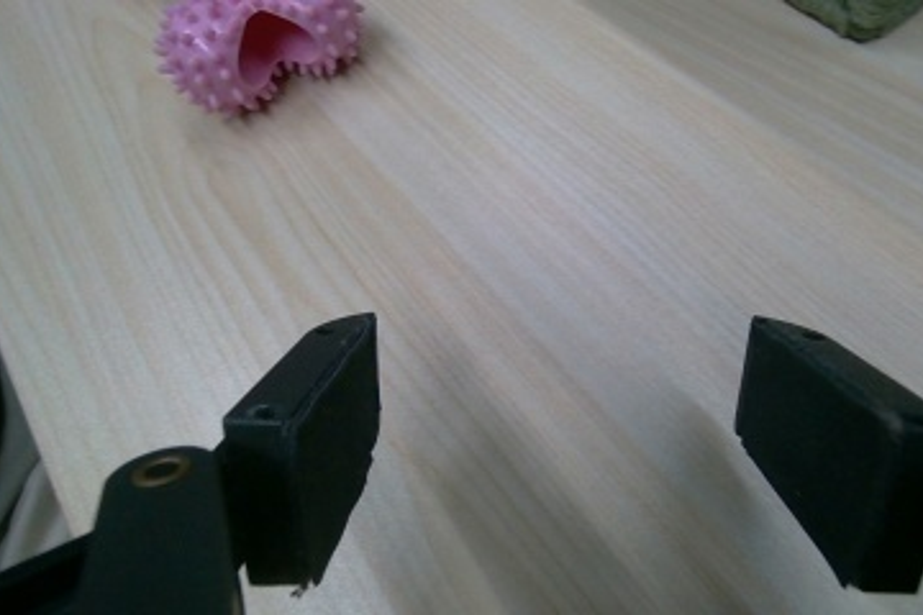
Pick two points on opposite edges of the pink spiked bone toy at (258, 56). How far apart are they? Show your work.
Physical size: about 5.0 cm
Edges: (162, 56), (352, 56)
Apparent size = 352 - 162 = 190 px
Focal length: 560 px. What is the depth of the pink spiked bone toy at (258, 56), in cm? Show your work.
Distance = focal length * physical size / apparent size = 560 * 5.0 / 190 = 14.7 cm
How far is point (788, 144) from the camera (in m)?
0.145
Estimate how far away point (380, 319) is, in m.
0.136
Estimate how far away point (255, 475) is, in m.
0.064
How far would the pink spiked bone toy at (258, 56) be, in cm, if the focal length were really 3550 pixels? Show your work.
Distance = focal length * physical size / apparent size = 3550 * 5.0 / 190 = 93.4 cm
